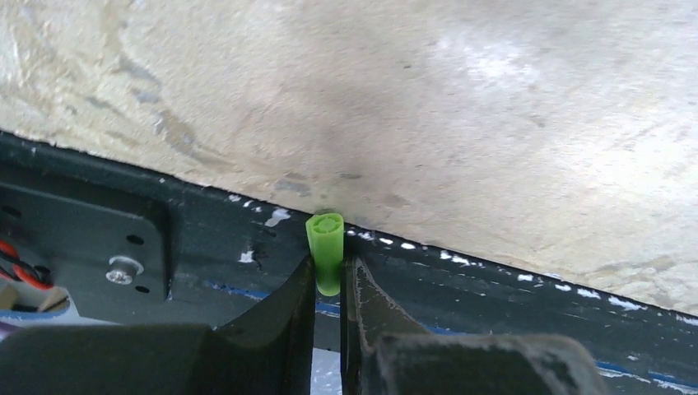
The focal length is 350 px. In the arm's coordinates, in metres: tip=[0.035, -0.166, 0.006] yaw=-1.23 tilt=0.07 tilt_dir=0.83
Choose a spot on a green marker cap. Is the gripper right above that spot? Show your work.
Green marker cap: at (326, 247)
Going straight down, the gripper lands at: (335, 255)
Offset right in the picture: about -0.002 m
Offset up in the picture: about 0.020 m
Picture right, in the arm's axes = (cos(yaw), sin(yaw)) = (cos(-1.23), sin(-1.23)) = (0.334, -0.942)
Picture up, in the arm's axes = (-sin(yaw), cos(yaw)) = (0.942, 0.334)
Move = offset right * picture right + offset up * picture up = -0.002 * (0.334, -0.942) + 0.020 * (0.942, 0.334) = (0.018, 0.009) m
Target = tip + move = (0.035, -0.166) + (0.018, 0.009) = (0.053, -0.157) m
Distance to move = sqrt(0.018^2 + 0.009^2) = 0.02012 m
Lined up (within 0.02 m)? 0.02012 >= 0.02, so no
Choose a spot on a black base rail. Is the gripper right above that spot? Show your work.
Black base rail: at (494, 280)
Going straight down, the gripper lands at: (335, 255)
Offset right in the picture: about 0.070 m
Offset up in the picture: about -0.012 m
Picture right, in the arm's axes = (cos(yaw), sin(yaw)) = (cos(-1.23), sin(-1.23)) = (0.334, -0.942)
Picture up, in the arm's axes = (-sin(yaw), cos(yaw)) = (0.942, 0.334)
Move = offset right * picture right + offset up * picture up = 0.070 * (0.334, -0.942) + (-0.012) * (0.942, 0.334) = (0.012, -0.070) m
Target = tip + move = (0.035, -0.166) + (0.012, -0.070) = (0.047, -0.236) m
Distance to move = sqrt(0.012^2 + (-0.070)^2) = 0.071 m
Lined up (within 0.02 m)? 0.071 >= 0.02, so no
